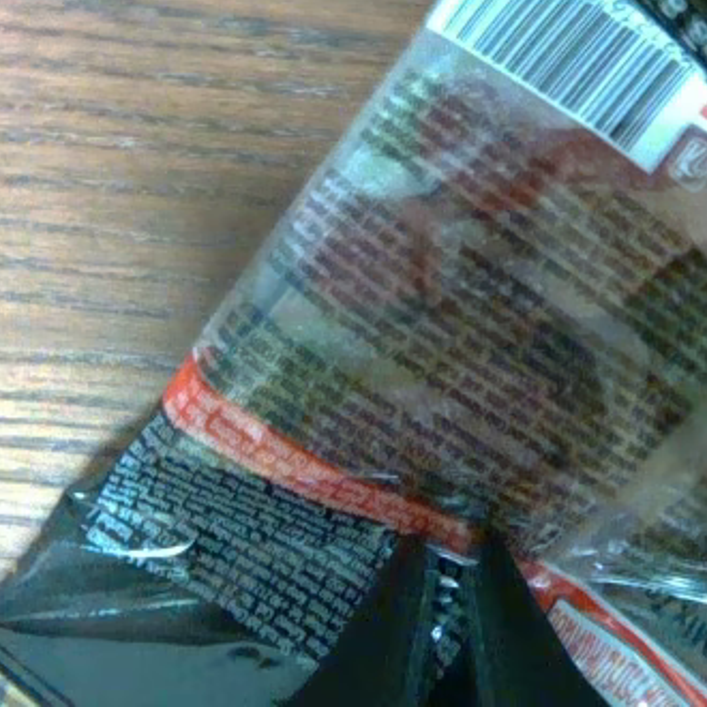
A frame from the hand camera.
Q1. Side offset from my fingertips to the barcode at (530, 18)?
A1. Roughly 10 mm right for the barcode at (530, 18).

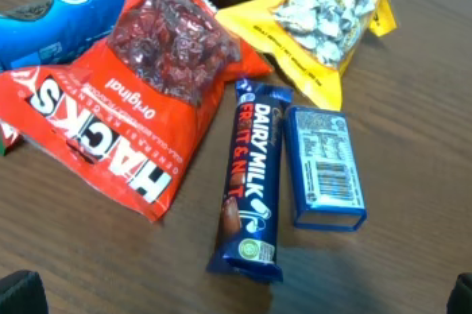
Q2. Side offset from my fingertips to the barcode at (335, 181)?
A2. Roughly 53 mm right for the barcode at (335, 181).

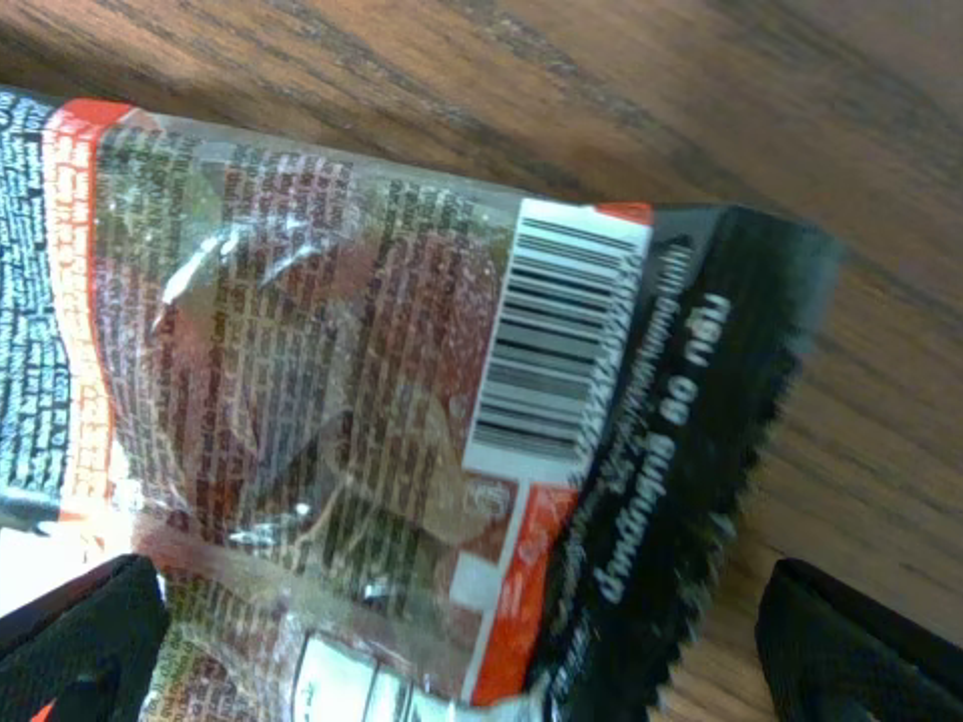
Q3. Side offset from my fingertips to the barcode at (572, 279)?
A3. Roughly 15 mm right for the barcode at (572, 279).

